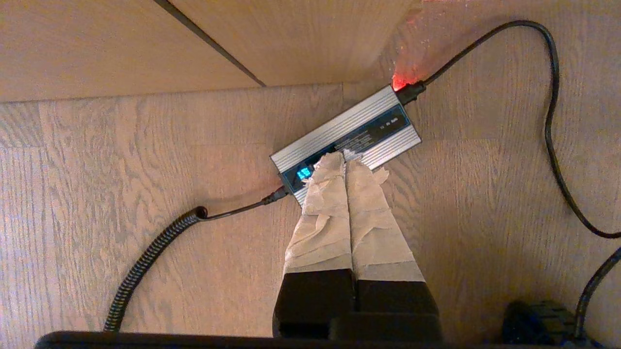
**Question:** Estimate the distance between the camera and the grey box located at (345, 133).
**Answer:** About 49.0 centimetres from the camera.

**Question:** the depth at point (293, 123)?
**Answer:** 54.1 centimetres or so.

**Question:** What's the spatial distance between point (450, 324) and the grey box located at (345, 133)?
**Answer:** It comes to 40.8 centimetres.

**Question:** depth from camera for point (173, 245)
**Answer:** Estimated at 57.8 centimetres.

**Question:** Estimate the camera's range to point (204, 259).
**Answer:** Around 58.0 centimetres.

**Question:** how far apart point (558, 250) and point (173, 245)
**Answer:** It's about 69.6 centimetres.

**Question:** Which is further into the scene, point (28, 70) or point (89, 253)?
**Answer:** Point (89, 253) lies farther out.

